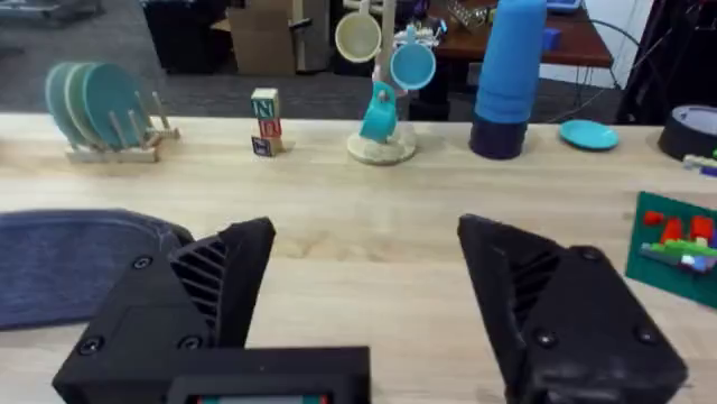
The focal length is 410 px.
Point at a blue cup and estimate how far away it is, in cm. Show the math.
Pixel: (411, 60)
Opposite edges: (396, 51), (434, 71)
Size in pixels = √((434 - 396)² + (71 - 51)²) = 43 px
True size ≈ 5.4 cm
Depth = focal length · true size / size in pixels = 410 · 5.4 / 43 = 51.5 cm
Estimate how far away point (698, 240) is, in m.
0.392
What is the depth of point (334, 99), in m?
2.925
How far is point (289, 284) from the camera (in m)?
0.395
